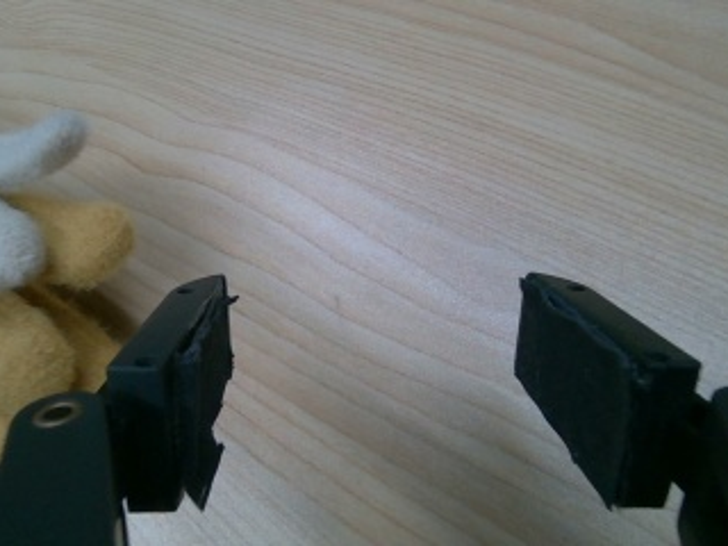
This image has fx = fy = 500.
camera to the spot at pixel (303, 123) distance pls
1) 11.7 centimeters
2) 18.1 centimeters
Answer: 2)
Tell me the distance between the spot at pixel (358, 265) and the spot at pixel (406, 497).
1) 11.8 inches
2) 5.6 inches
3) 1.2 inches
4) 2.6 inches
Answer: 4)
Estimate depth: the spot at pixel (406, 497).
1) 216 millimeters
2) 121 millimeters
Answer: 2)
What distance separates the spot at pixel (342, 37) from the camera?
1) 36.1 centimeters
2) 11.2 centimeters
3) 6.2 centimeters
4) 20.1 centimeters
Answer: 4)
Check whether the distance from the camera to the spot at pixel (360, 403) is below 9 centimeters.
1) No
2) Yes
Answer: 1)
